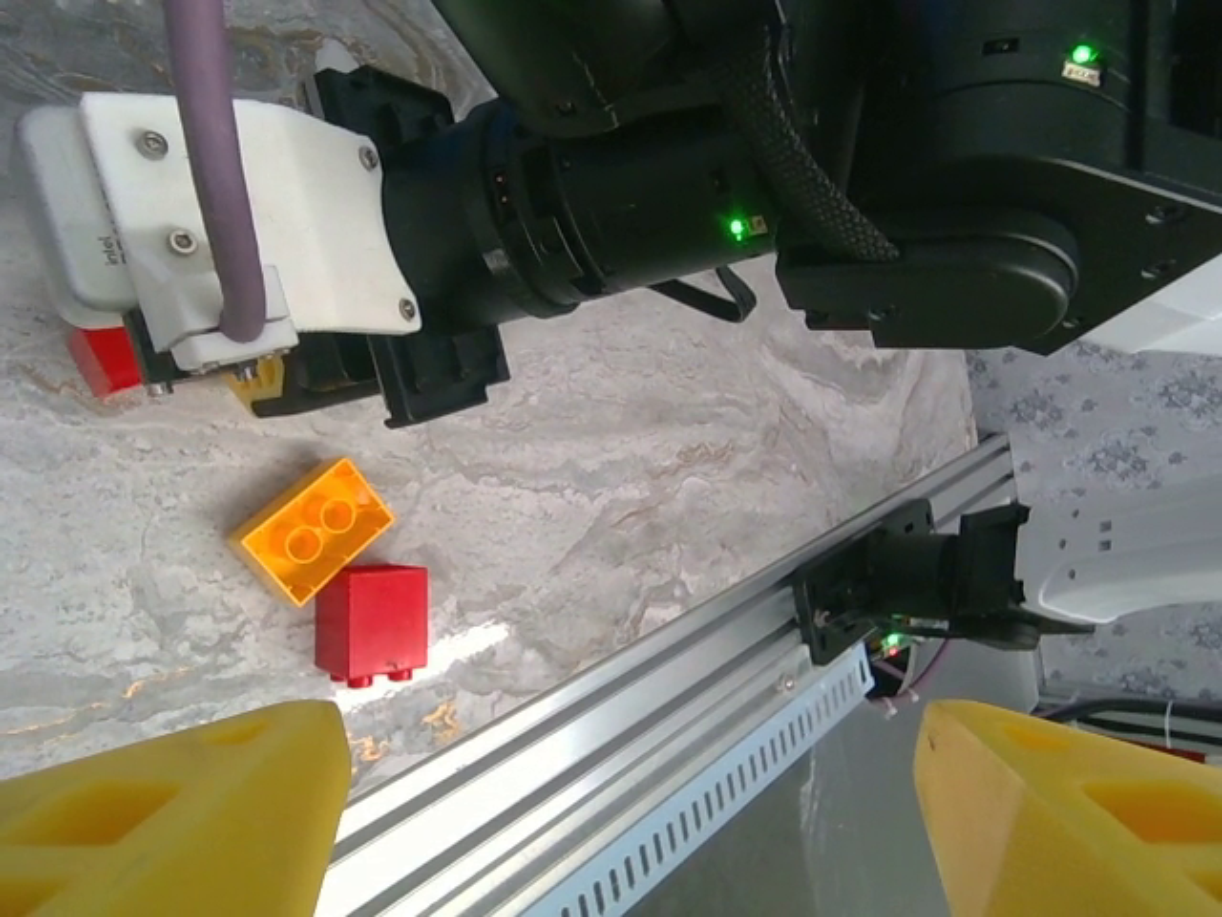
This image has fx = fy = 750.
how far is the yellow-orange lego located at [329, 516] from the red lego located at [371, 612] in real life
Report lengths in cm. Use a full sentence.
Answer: Going straight from the red lego located at [371, 612] to the yellow-orange lego located at [329, 516] covers 3.8 cm.
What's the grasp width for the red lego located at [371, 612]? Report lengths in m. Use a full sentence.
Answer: The red lego located at [371, 612] is approximately 0.041 m in width.
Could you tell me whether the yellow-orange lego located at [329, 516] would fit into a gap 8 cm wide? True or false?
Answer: True.
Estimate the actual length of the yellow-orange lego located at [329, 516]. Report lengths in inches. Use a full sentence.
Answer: The maximum extent of the yellow-orange lego located at [329, 516] is roughly 1.9 in.
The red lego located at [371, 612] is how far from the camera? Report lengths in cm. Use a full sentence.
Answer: The range from the camera to the red lego located at [371, 612] is 27.2 cm.
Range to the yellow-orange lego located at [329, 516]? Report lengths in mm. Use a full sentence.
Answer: Relative to the camera, the yellow-orange lego located at [329, 516] sits at a depth of 273 mm.
